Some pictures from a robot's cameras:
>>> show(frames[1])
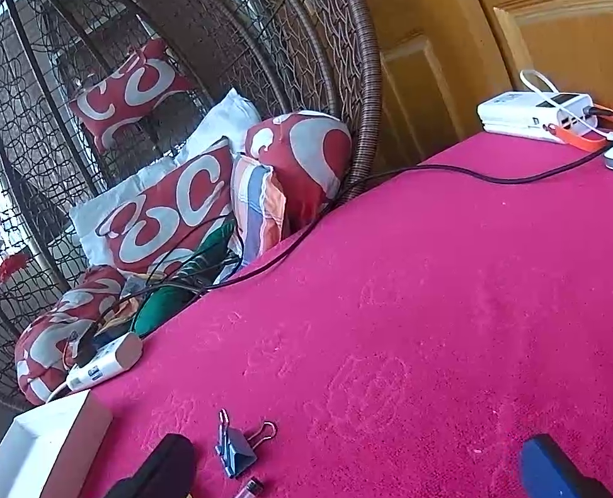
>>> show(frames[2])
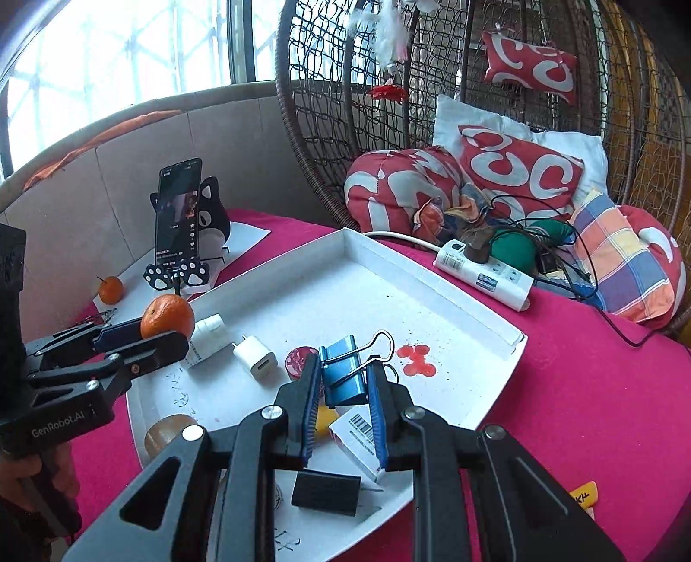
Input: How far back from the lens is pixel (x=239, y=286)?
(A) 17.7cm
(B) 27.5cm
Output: (B) 27.5cm
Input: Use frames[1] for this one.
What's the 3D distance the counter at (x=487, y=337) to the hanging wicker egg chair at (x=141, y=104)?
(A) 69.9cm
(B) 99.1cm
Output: (B) 99.1cm
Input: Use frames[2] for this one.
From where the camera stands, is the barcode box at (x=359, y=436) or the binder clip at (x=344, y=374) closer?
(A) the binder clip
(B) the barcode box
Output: (A) the binder clip
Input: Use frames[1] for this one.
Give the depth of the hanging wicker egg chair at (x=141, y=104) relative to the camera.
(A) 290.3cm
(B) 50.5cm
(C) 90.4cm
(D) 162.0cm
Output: (C) 90.4cm
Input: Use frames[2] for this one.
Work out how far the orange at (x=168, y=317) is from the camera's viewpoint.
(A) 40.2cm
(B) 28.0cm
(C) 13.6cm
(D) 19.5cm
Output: (C) 13.6cm
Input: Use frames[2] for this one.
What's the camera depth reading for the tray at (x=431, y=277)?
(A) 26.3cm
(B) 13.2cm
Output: (A) 26.3cm
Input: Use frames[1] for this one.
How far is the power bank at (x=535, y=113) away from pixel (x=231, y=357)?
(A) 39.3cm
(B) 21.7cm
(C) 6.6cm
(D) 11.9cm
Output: (A) 39.3cm
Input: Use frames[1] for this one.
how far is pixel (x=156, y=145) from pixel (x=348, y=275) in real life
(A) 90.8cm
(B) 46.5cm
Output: (A) 90.8cm
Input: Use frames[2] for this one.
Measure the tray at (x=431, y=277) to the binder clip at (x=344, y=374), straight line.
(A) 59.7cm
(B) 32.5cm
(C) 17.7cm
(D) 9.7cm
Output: (C) 17.7cm
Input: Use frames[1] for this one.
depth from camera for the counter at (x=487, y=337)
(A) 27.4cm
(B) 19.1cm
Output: (B) 19.1cm
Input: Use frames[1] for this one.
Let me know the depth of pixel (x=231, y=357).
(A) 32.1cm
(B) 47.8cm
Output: (A) 32.1cm
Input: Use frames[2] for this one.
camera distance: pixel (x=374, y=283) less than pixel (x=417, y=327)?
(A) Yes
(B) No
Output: (B) No
